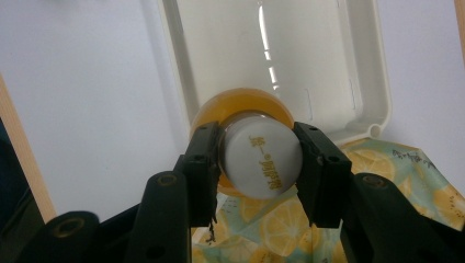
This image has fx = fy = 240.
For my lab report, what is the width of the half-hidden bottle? ~3cm.
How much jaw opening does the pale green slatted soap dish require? I don't see the pale green slatted soap dish anywhere in the frame.
